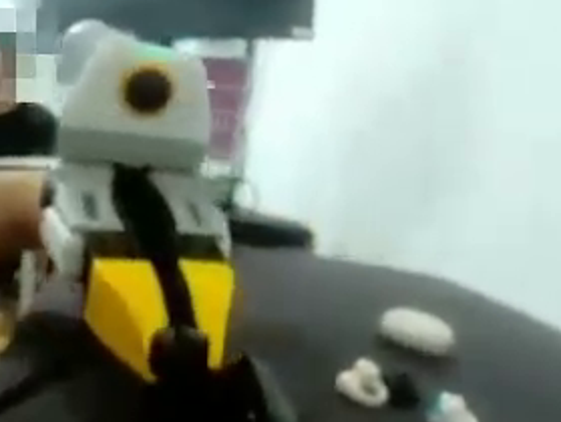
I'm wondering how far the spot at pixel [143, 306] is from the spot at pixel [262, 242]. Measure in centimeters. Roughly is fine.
Roughly 129cm.

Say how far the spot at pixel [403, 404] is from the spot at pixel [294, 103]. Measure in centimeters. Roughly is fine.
Roughly 158cm.

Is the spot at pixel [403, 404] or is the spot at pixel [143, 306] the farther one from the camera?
The spot at pixel [403, 404].

